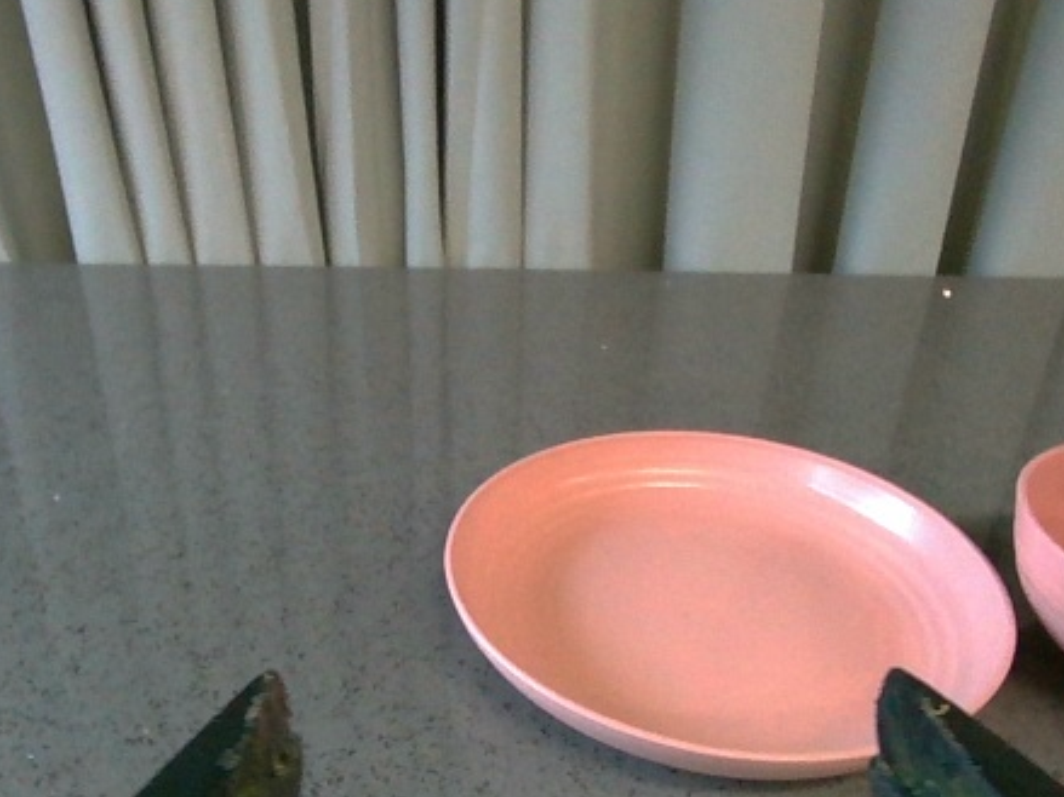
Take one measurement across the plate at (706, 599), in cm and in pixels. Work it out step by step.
Physical size ~ 18.2 cm
Edge pixels: (446, 554), (1011, 657)
Size in pixels = sqrt((1011 - 446)**2 + (657 - 554)**2) = 574 px
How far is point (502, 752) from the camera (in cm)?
29.6
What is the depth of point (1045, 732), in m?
0.31
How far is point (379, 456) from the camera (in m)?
0.46
